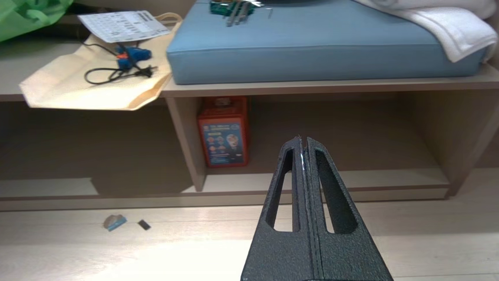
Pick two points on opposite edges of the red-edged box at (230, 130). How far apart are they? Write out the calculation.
Physical size ≈ 14.6 cm
Edges: (200, 132), (248, 130)
Apparent size = √((248 − 200)² + (132 − 130)²) = 48 px
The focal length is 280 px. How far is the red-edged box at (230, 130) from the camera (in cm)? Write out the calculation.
Distance = focal length × physical size / apparent size = 280 × 14.6 / 48 = 85.2 cm
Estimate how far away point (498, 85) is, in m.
0.659
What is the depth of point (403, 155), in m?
0.975
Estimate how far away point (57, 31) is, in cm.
87.3
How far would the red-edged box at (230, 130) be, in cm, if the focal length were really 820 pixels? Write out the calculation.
Distance = focal length × physical size / apparent size = 820 × 14.6 / 48 = 249.4 cm
